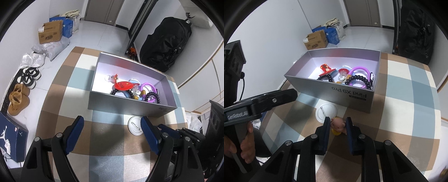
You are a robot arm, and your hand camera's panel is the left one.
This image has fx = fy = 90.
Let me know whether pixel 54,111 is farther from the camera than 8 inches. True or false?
False

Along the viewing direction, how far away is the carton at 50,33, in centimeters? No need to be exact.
The carton at 50,33 sits about 55 centimeters away.

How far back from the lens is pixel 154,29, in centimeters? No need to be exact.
It's roughly 67 centimeters from the lens.

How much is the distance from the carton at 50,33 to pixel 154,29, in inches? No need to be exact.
Approximately 44 inches.

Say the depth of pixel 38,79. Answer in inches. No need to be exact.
22 inches from the camera.

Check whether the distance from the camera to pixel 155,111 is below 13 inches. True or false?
True

